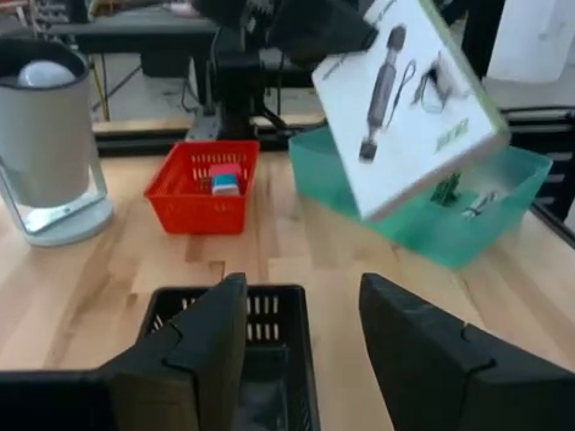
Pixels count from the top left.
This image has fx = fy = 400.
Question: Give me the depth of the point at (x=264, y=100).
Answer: Close to 0.624 m.

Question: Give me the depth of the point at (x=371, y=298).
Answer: Close to 0.096 m.

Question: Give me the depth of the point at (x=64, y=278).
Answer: Close to 0.376 m.

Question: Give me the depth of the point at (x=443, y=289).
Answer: Close to 0.367 m.

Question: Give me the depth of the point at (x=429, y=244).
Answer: Close to 0.398 m.

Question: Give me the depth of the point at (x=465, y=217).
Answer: Close to 0.361 m.

